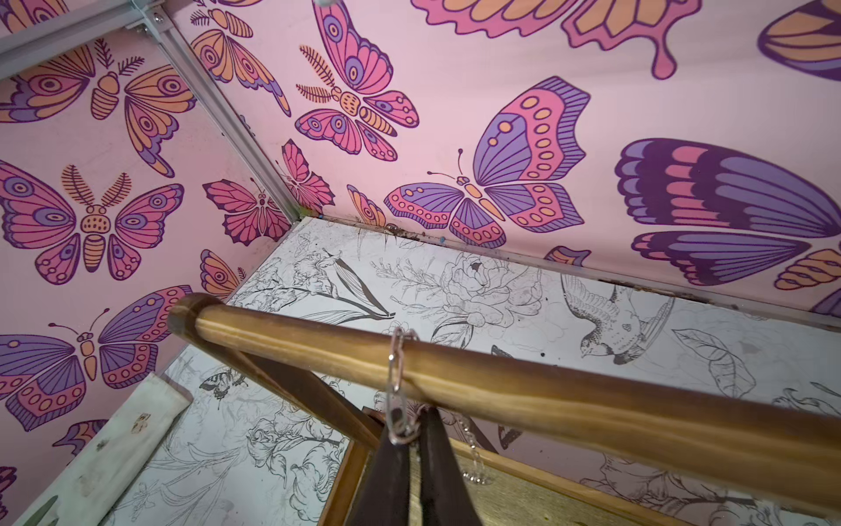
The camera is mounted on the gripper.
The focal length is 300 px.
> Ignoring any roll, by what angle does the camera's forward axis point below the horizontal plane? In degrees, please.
46°
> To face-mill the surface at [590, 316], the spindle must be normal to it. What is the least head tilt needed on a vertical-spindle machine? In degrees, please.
0°
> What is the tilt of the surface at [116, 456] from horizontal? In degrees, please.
6°
